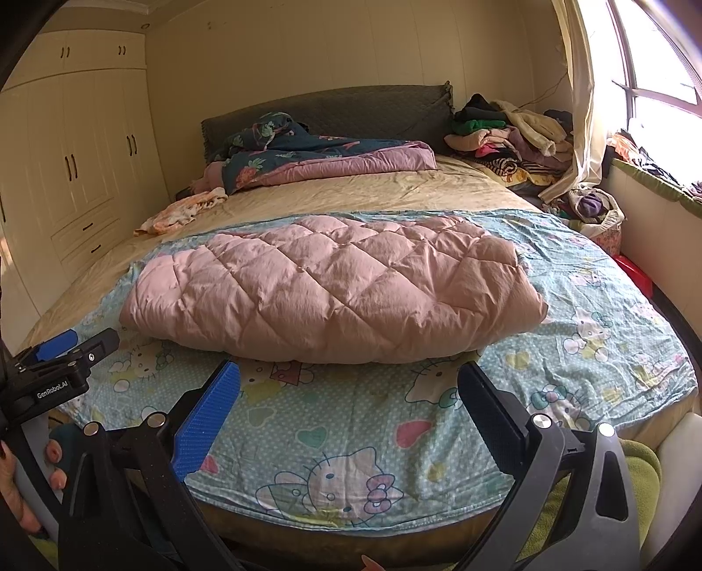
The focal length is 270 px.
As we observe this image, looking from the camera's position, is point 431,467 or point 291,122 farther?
point 291,122

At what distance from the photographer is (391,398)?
264 millimetres

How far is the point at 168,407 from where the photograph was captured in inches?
10.41

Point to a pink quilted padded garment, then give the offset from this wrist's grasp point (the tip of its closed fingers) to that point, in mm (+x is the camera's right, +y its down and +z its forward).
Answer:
(334, 286), offset (-17, -39, 153)

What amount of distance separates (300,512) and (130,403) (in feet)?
0.933

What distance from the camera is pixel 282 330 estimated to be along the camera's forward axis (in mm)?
267

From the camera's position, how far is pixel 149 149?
6.480 feet

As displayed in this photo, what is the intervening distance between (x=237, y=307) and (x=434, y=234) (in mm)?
278

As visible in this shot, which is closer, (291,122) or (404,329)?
(404,329)

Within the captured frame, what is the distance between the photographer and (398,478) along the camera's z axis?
0.196 m

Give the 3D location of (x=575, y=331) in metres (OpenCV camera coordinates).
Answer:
(0.325, 0.062, 0.280)

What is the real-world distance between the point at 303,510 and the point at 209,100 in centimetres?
290.3

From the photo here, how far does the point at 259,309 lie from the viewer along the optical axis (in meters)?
0.276

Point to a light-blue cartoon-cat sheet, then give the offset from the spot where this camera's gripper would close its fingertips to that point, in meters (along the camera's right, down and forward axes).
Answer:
(351, 439), offset (0.001, 0.109, 0.102)

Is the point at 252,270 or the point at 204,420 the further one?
the point at 252,270

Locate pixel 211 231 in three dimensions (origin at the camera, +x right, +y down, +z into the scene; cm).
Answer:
(-46.4, -19.4, 81.4)

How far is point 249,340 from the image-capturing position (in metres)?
0.278

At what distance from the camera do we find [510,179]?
1.400 m

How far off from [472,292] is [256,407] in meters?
0.259
